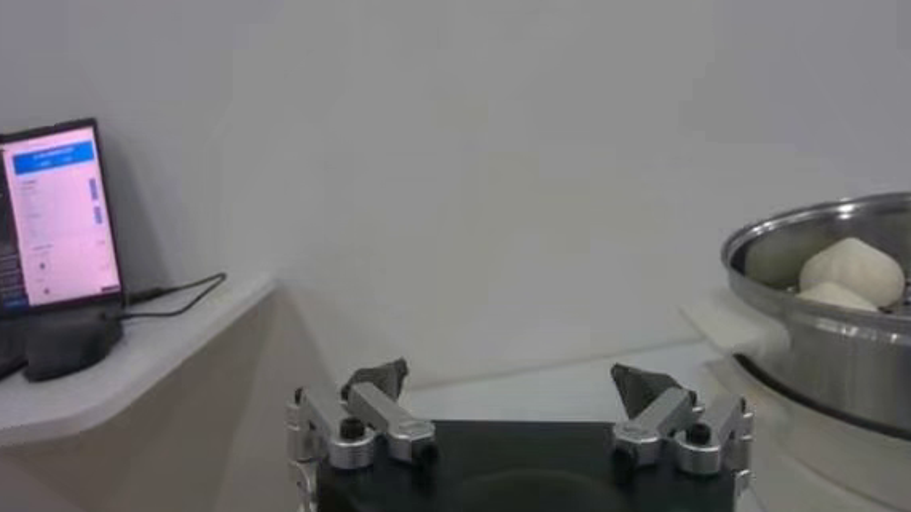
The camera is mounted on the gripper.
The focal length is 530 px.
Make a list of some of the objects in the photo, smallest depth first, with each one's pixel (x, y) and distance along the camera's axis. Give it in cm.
1. white steamed bun: [833, 294]; 42.6 cm
2. white steamed bun: [852, 263]; 44.4 cm

